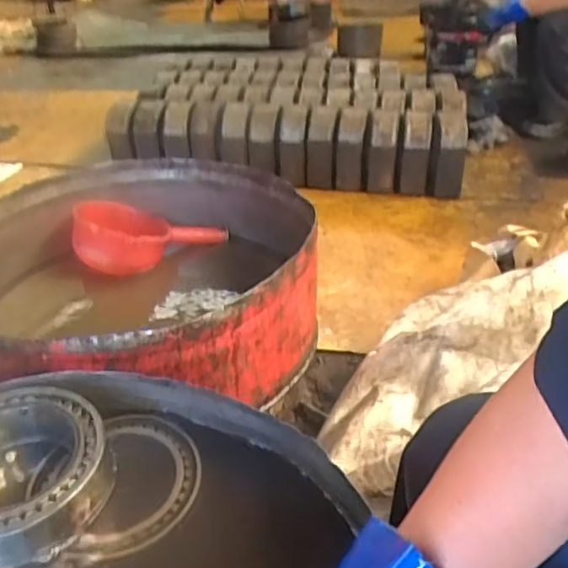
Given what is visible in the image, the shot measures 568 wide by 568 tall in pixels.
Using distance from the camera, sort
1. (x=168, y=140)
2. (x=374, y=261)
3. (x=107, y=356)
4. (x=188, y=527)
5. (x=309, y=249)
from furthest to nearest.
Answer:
1. (x=168, y=140)
2. (x=374, y=261)
3. (x=309, y=249)
4. (x=107, y=356)
5. (x=188, y=527)

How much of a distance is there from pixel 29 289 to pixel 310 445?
79.7 cm

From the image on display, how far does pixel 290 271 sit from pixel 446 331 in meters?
0.228

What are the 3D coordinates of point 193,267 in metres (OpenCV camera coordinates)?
(-0.172, -0.031, 1.152)

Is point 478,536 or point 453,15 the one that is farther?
point 453,15

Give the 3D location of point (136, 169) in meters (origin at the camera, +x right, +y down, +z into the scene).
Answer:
(-0.288, -0.223, 1.180)

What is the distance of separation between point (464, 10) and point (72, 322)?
6.534 feet

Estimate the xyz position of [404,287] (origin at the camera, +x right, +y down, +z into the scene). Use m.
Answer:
(0.274, 0.009, 1.374)

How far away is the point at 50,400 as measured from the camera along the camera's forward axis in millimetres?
634

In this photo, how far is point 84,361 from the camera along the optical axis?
0.704 metres

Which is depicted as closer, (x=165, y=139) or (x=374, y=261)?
(x=374, y=261)

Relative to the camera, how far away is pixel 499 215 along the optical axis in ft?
5.307

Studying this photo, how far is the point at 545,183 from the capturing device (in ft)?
5.497

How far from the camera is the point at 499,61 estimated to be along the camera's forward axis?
90.76 inches

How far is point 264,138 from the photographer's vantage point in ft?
6.433

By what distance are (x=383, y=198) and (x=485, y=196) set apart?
11.34 inches

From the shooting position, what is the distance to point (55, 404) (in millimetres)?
629

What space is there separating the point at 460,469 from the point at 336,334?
2.975 feet

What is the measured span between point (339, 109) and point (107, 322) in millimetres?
1014

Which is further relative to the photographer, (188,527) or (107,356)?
(107,356)

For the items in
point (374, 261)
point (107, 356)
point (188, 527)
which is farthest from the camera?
point (374, 261)

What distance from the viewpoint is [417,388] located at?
2.836 feet

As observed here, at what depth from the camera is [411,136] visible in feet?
5.511
